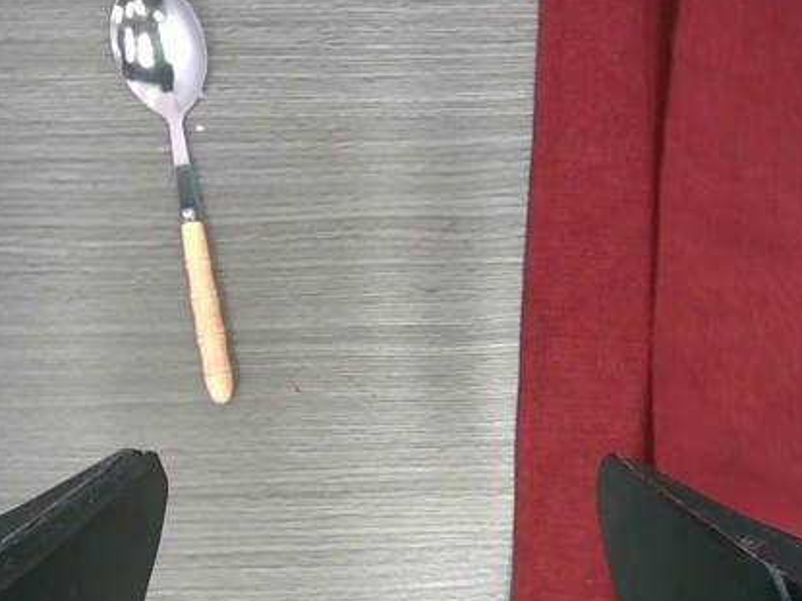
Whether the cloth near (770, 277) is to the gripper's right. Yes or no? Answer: Yes
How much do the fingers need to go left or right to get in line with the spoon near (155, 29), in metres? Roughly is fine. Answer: Looks like 0.09 metres to the left.
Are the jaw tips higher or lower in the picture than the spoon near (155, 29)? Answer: In the picture, the jaw tips appear lower than the spoon near (155, 29).
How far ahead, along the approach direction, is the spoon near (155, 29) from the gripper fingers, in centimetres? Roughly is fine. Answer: Roughly 21 centimetres.
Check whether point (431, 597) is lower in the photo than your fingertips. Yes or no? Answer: Yes.
